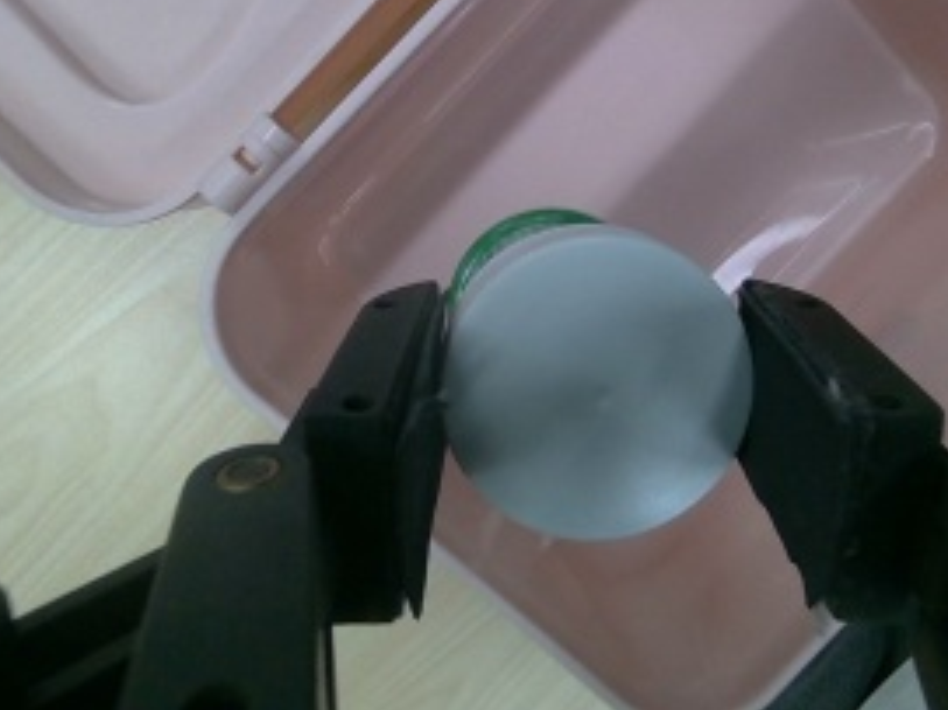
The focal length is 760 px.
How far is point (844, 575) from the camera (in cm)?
7.6
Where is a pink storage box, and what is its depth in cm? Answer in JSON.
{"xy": [890, 82], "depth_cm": 28.3}
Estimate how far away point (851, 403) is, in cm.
7.4
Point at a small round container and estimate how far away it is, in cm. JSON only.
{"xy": [596, 355], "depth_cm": 9.3}
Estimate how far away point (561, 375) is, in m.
0.093
